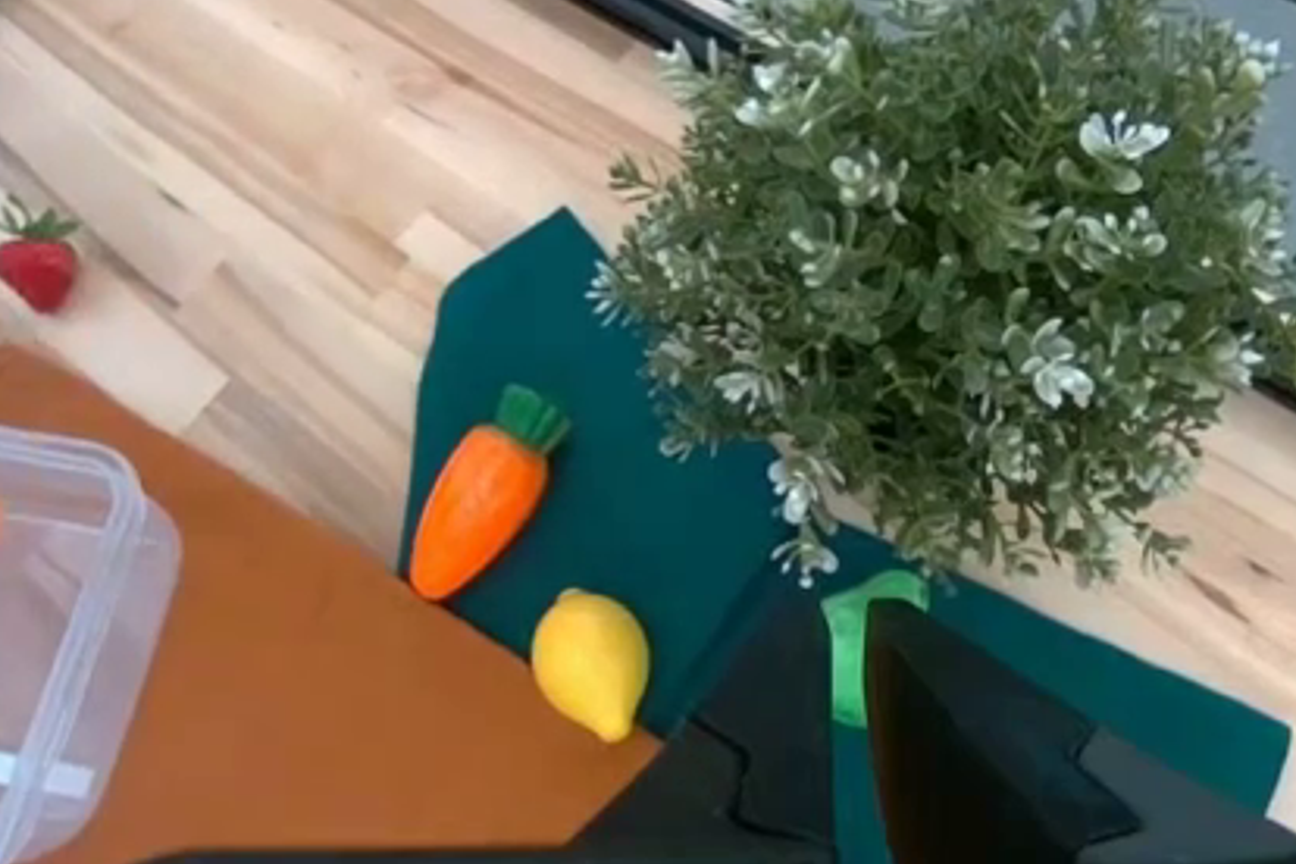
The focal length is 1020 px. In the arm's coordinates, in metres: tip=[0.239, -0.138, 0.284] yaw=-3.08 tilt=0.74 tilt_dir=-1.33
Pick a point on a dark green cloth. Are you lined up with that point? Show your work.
Dark green cloth: at (565, 317)
Going straight down, the gripper lands at: (879, 792)
Gap right in the image ≈ -0.127 m
Gap up in the image ≈ 0.200 m
Image right, in the arm's axes = (cos(yaw), sin(yaw)) = (cos(-3.08), sin(-3.08)) = (-0.998, -0.062)
Image up, in the arm's axes = (-sin(yaw), cos(yaw)) = (0.062, -0.998)
Move = gap right × image right + gap up × image up = -0.127 × (-0.998, -0.062) + 0.200 × (0.062, -0.998) = (0.139, -0.192) m
Target = tip + move = (0.239, -0.138) + (0.139, -0.192) = (0.378, -0.330) m
Distance to move = √(0.139² + (-0.192)²) = 0.237 m
Lined up (within 0.02 m)? 0.237 ≥ 0.02, so no
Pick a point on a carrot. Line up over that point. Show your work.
Carrot: at (474, 499)
Going straight down, the gripper lands at: (879, 792)
Gap right in the image ≈ -0.152 m
Gap up in the image ≈ 0.109 m
Image right, in the arm's axes = (cos(yaw), sin(yaw)) = (cos(-3.08), sin(-3.08)) = (-0.998, -0.062)
Image up, in the arm's axes = (-sin(yaw), cos(yaw)) = (0.062, -0.998)
Move = gap right × image right + gap up × image up = -0.152 × (-0.998, -0.062) + 0.109 × (0.062, -0.998) = (0.158, -0.099) m
Target = tip + move = (0.239, -0.138) + (0.158, -0.099) = (0.397, -0.237) m
Distance to move = √(0.158² + (-0.099)²) = 0.186 m
Lined up to begin with (within 0.02 m)? 0.186 ≥ 0.02, so no
